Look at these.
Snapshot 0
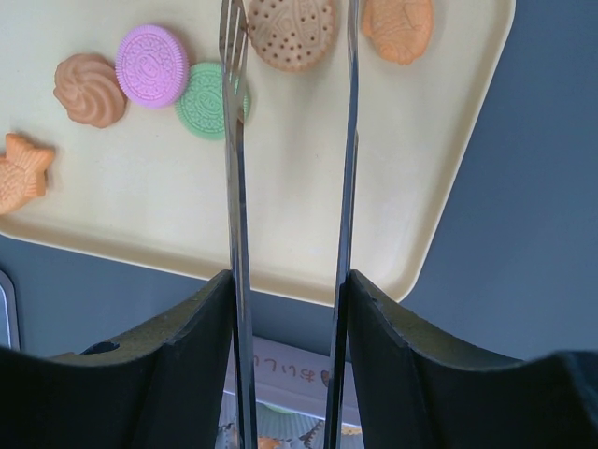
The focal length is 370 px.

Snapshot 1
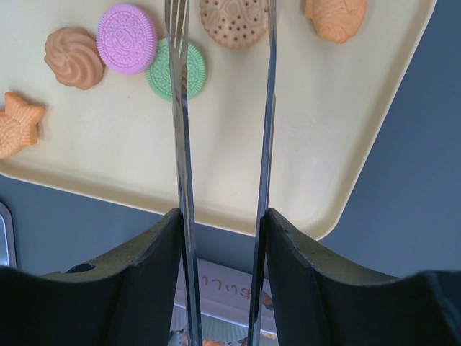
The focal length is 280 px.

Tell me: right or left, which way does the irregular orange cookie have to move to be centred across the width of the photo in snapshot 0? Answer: Left
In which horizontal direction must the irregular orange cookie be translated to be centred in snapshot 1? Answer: Left
